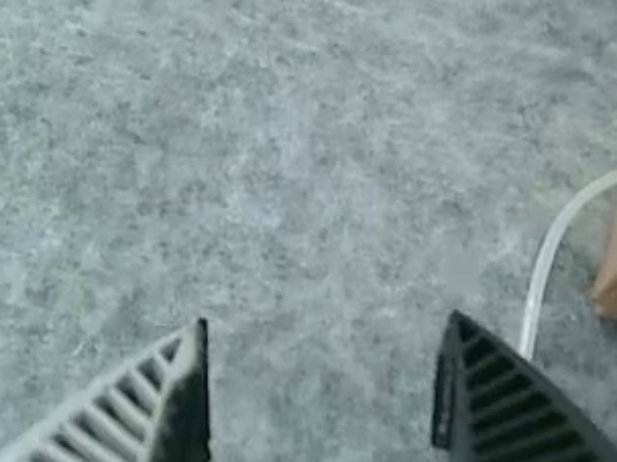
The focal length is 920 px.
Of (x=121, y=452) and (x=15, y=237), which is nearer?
(x=121, y=452)

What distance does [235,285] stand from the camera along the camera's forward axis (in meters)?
0.189

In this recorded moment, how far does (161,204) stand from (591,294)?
0.092 metres

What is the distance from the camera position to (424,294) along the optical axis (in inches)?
7.47

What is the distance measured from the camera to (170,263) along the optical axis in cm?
19.0

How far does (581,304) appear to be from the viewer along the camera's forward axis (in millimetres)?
192

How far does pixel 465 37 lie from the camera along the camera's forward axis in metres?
0.218

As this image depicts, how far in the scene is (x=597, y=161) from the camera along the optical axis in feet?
0.673

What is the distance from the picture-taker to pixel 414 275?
191 millimetres

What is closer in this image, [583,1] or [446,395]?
[446,395]

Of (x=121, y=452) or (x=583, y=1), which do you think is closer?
(x=121, y=452)

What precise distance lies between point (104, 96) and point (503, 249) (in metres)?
0.094

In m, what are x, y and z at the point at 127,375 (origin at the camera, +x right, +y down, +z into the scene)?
(-0.023, 0.018, 0.116)

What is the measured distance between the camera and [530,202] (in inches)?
7.88

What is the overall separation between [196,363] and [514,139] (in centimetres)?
11.2

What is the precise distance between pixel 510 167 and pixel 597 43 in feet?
0.138

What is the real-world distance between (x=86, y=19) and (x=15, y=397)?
0.090m

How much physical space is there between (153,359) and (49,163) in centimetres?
9.1

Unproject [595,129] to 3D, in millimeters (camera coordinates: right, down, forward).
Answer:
(65, -23, 209)

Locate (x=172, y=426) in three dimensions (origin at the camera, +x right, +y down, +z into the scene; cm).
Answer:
(-1.6, 2.3, 10.9)

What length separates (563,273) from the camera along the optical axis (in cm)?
19.4
